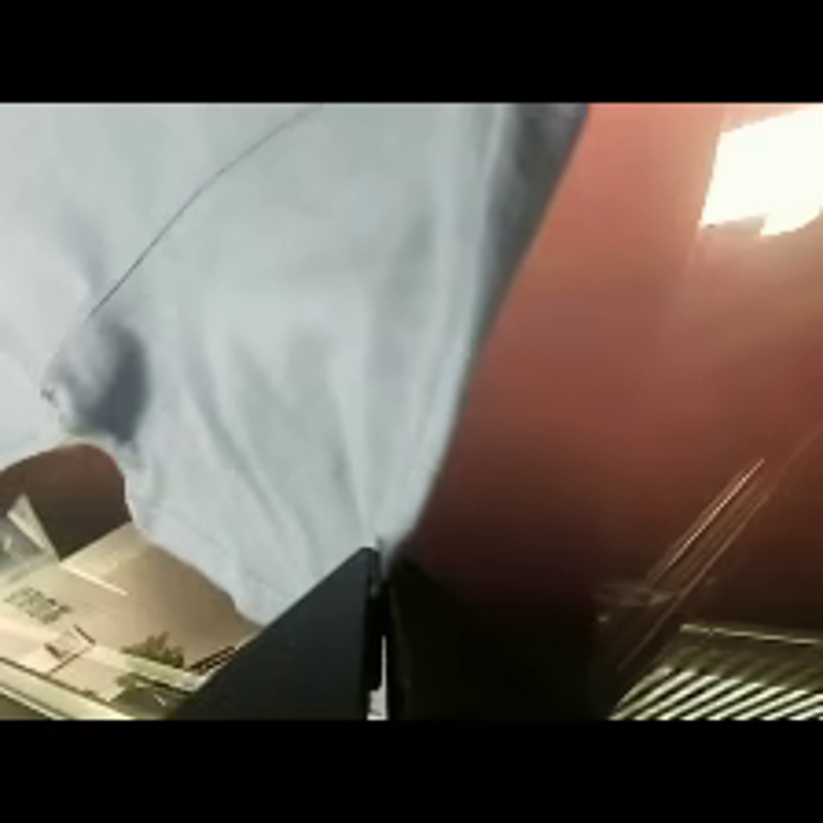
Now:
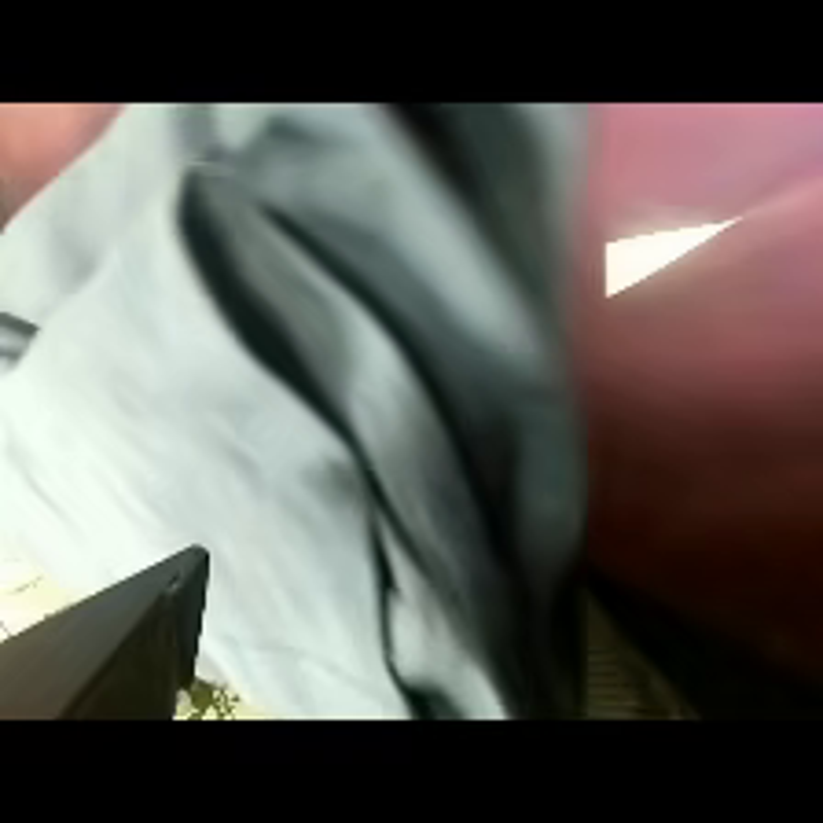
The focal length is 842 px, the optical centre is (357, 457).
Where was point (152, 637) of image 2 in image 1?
on the gripper
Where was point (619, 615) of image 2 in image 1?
on the gripper
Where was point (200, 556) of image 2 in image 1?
on the gripper
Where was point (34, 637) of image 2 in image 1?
on the gripper
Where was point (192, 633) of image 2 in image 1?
on the gripper
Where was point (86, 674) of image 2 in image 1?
on the gripper
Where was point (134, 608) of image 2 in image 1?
on the gripper
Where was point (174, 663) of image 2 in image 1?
on the gripper
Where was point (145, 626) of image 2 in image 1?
on the gripper
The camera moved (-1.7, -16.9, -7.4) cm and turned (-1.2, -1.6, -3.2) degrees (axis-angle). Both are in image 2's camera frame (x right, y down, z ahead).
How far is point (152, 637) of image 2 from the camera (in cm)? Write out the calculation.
In image 1: it moves with the camera, so can't triangulate
Depth by eye ≈ 13.3 cm
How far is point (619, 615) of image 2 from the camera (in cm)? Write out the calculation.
In image 1: it moves with the camera, so can't triangulate
Depth by eye ≈ 13.7 cm
